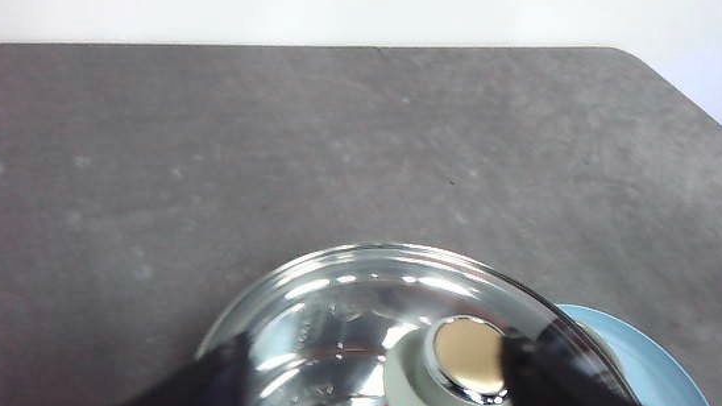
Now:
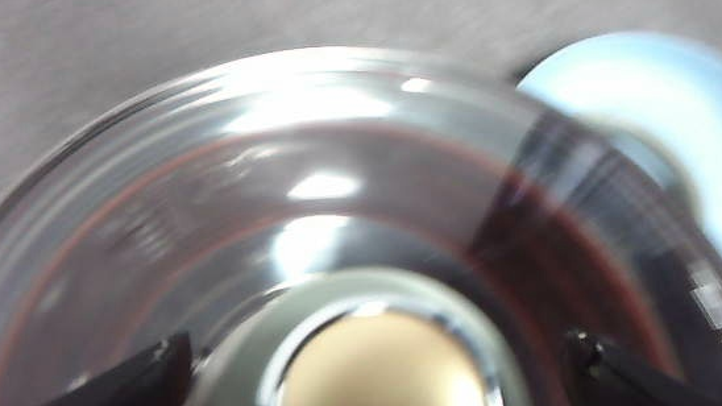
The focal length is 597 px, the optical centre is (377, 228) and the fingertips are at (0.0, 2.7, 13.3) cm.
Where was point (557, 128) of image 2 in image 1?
[560, 322]
